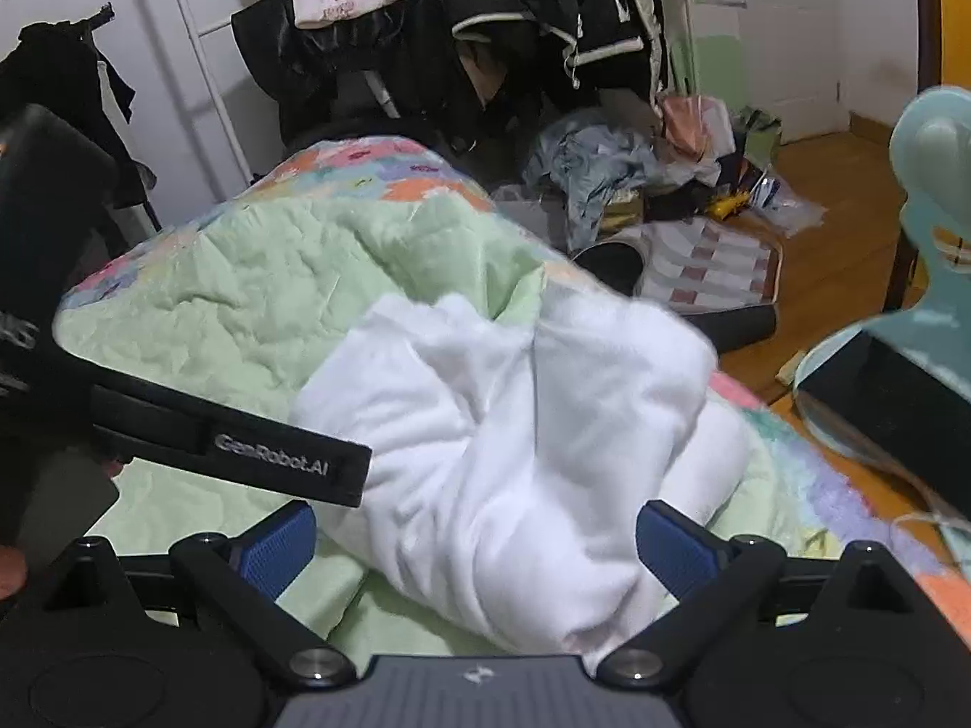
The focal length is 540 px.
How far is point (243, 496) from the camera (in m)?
0.35
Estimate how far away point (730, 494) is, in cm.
25.0
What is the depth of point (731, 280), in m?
1.44
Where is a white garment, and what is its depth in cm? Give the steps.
Position in the image: (523, 448)
Endpoints: (420, 602), (606, 291)
Apparent span = √((606 - 420)² + (602 - 291)²) = 362 px
Actual span ≈ 16.0 cm
Depth = focal length × actual span / apparent span = 540 × 16.0 / 362 = 23.9 cm
